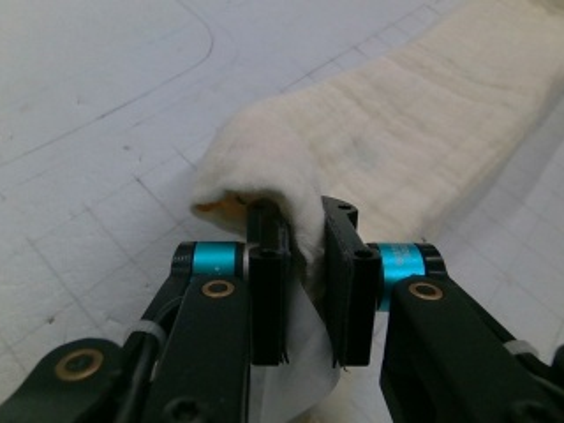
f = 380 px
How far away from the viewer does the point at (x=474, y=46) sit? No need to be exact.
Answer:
about 19 centimeters
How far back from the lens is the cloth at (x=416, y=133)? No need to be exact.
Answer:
about 15 centimeters
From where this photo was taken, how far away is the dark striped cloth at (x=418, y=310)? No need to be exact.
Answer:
I don't see the dark striped cloth anywhere in the frame.
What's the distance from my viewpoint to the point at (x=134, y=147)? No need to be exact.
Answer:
about 14 centimeters
